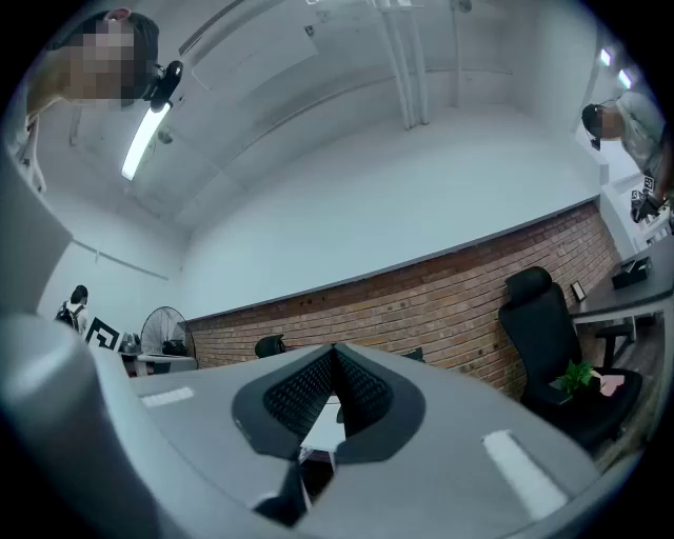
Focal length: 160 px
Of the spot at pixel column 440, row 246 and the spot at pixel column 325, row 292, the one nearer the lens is the spot at pixel column 440, row 246.
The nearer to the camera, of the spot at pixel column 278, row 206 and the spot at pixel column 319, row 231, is the spot at pixel column 319, row 231.
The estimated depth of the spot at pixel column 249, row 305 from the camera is 1.23 m.
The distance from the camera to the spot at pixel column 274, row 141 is 1.42 m.
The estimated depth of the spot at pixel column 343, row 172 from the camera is 1.30 m.
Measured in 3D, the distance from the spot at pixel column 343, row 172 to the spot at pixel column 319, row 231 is 0.62 m.
